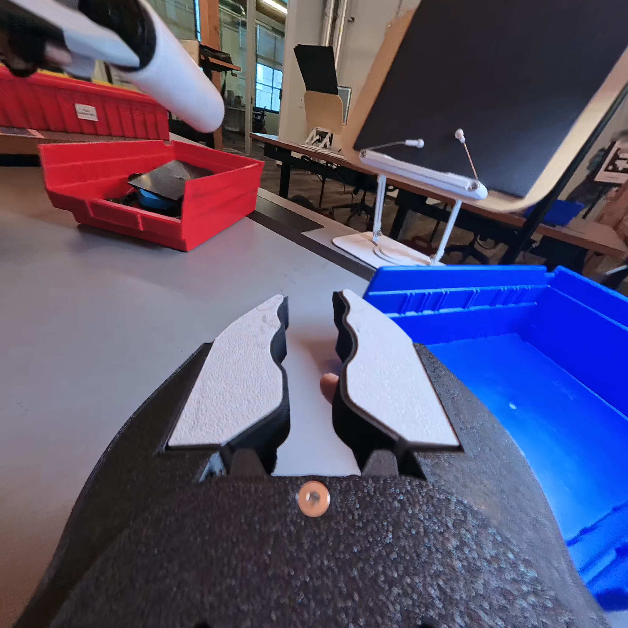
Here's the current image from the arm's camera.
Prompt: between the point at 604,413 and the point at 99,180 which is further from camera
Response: the point at 99,180

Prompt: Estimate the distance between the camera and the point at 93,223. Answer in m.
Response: about 0.397 m

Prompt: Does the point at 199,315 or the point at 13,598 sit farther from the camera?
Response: the point at 199,315

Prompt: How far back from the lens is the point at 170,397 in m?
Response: about 0.074 m

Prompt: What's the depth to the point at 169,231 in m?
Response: about 0.369 m

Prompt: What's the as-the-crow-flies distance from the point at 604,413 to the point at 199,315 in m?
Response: about 0.454 m

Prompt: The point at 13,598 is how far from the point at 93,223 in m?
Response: about 0.431 m

